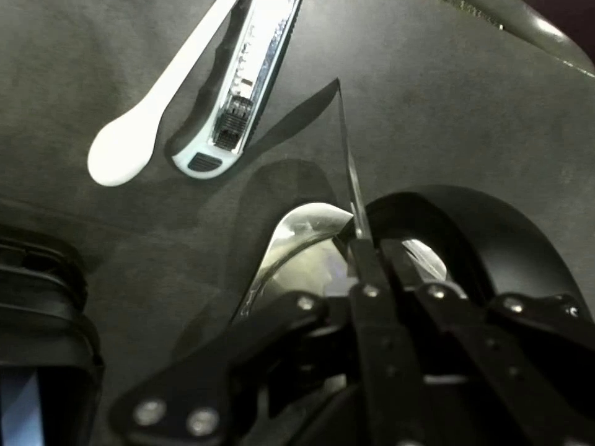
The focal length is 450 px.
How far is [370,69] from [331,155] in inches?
2.58

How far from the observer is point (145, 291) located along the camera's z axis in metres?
0.329

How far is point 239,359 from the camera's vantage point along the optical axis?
0.096 m

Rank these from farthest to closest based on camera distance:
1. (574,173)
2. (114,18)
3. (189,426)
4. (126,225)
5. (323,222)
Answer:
(574,173) → (323,222) → (126,225) → (114,18) → (189,426)

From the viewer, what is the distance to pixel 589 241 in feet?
1.448

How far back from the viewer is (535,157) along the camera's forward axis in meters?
0.386

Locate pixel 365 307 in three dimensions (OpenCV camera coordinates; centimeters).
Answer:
(1.8, 2.2, 11.9)

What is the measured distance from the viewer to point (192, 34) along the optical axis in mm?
276

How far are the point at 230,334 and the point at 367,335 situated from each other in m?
0.032

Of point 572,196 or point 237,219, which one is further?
point 572,196

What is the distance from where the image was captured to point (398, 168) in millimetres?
352

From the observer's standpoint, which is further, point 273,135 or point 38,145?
point 273,135

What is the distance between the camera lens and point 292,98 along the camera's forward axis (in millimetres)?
309

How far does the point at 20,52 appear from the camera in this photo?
256mm

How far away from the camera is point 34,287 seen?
0.700 feet

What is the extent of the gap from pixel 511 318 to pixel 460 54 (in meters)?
0.272

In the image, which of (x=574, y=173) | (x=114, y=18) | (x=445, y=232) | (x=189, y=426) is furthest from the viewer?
(x=574, y=173)

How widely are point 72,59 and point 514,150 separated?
1.091 feet

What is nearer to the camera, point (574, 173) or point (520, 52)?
point (520, 52)

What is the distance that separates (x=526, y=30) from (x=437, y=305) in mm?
417

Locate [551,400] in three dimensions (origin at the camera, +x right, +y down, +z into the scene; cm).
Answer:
(4.4, 3.1, 7.9)

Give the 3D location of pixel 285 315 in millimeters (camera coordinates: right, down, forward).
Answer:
(-3, 23, 113)

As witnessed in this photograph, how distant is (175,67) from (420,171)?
19.8cm
